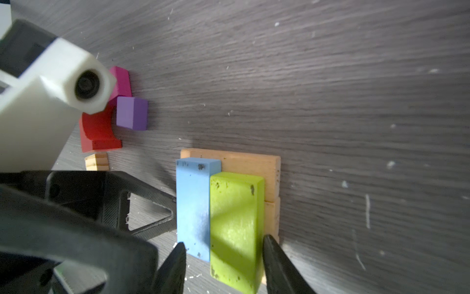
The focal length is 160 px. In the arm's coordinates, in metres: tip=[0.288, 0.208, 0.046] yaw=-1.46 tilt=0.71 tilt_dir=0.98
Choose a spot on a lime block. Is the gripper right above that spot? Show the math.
Lime block: pixel (236, 216)
Spot straight below the gripper: (224, 240)
Offset right in the image ≈ 0.008 m
Offset up in the image ≈ 0.015 m
Image right, in the arm's axes = (cos(yaw), sin(yaw)) = (cos(-1.46), sin(-1.46)) = (0.111, -0.994)
Image up, in the arm's axes = (-sin(yaw), cos(yaw)) = (0.994, 0.111)
Move = offset right × image right + offset up × image up = 0.008 × (0.111, -0.994) + 0.015 × (0.994, 0.111) = (0.016, -0.006) m
New position = tip + move = (0.288, 0.208) + (0.016, -0.006) = (0.304, 0.202) m
Length of the move = √(0.016² + (-0.006)²) = 0.017 m
Lined up (within 0.02 m)? 0.017 < 0.02, so yes
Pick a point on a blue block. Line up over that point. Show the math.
Blue block: pixel (193, 198)
Spot straight below the gripper: (224, 240)
Offset right in the image ≈ -0.024 m
Offset up in the image ≈ 0.019 m
Image right, in the arm's axes = (cos(yaw), sin(yaw)) = (cos(-1.46), sin(-1.46)) = (0.111, -0.994)
Image up, in the arm's axes = (-sin(yaw), cos(yaw)) = (0.994, 0.111)
Move = offset right × image right + offset up × image up = -0.024 × (0.111, -0.994) + 0.019 × (0.994, 0.111) = (0.016, 0.026) m
New position = tip + move = (0.288, 0.208) + (0.016, 0.026) = (0.304, 0.234) m
Length of the move = √(0.016² + 0.026²) = 0.031 m
Already lined up (within 0.02 m)? 0.031 ≥ 0.02, so no
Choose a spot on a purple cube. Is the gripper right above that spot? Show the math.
Purple cube: pixel (132, 113)
Spot straight below the gripper: (224, 240)
Offset right in the image ≈ -0.109 m
Offset up in the image ≈ 0.080 m
Image right, in the arm's axes = (cos(yaw), sin(yaw)) = (cos(-1.46), sin(-1.46)) = (0.111, -0.994)
Image up, in the arm's axes = (-sin(yaw), cos(yaw)) = (0.994, 0.111)
Move = offset right × image right + offset up × image up = -0.109 × (0.111, -0.994) + 0.080 × (0.994, 0.111) = (0.067, 0.117) m
New position = tip + move = (0.288, 0.208) + (0.067, 0.117) = (0.355, 0.325) m
Length of the move = √(0.067² + 0.117²) = 0.135 m
Lined up (within 0.02 m)? 0.135 ≥ 0.02, so no
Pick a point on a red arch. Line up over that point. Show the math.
Red arch: pixel (97, 132)
Spot straight below the gripper: (224, 240)
Offset right in the image ≈ -0.176 m
Offset up in the image ≈ 0.064 m
Image right, in the arm's axes = (cos(yaw), sin(yaw)) = (cos(-1.46), sin(-1.46)) = (0.111, -0.994)
Image up, in the arm's axes = (-sin(yaw), cos(yaw)) = (0.994, 0.111)
Move = offset right × image right + offset up × image up = -0.176 × (0.111, -0.994) + 0.064 × (0.994, 0.111) = (0.044, 0.182) m
New position = tip + move = (0.288, 0.208) + (0.044, 0.182) = (0.332, 0.390) m
Length of the move = √(0.044² + 0.182²) = 0.187 m
Already lined up (within 0.02 m)? 0.187 ≥ 0.02, so no
